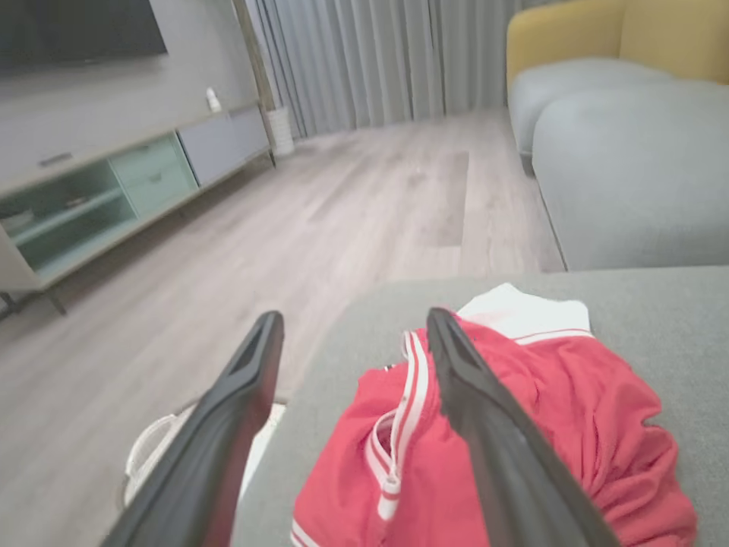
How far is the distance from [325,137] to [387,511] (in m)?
3.903

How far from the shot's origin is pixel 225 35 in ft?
9.889

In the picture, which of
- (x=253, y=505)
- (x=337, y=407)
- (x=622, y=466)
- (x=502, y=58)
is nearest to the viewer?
(x=622, y=466)

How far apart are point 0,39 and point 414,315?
217.5 cm

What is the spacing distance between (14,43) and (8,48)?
0.038 m

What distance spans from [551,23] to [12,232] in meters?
3.036

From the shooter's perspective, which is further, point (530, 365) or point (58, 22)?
point (58, 22)

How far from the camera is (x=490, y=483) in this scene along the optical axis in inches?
2.49

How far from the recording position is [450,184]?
187.9 centimetres

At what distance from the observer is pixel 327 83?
12.094 feet

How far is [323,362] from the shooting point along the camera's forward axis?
0.373 meters

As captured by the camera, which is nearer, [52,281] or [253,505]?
[253,505]

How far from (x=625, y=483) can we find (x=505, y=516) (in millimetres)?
190

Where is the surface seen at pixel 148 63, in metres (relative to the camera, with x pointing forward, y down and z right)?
(2.292, -1.324, -1.358)

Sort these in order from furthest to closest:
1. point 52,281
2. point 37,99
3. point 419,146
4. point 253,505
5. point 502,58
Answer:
point 502,58, point 419,146, point 37,99, point 52,281, point 253,505

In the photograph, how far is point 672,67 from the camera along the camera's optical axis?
158.2 centimetres

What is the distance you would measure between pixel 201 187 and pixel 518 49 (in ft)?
7.227

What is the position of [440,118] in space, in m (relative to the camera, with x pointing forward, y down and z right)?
(3.450, -1.408, 0.692)

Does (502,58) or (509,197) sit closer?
(509,197)

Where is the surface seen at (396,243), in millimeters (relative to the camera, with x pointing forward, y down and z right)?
(1438, -115, 123)

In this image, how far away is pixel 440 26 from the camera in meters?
3.245

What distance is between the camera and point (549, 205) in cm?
112.5

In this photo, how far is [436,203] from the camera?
1702 mm
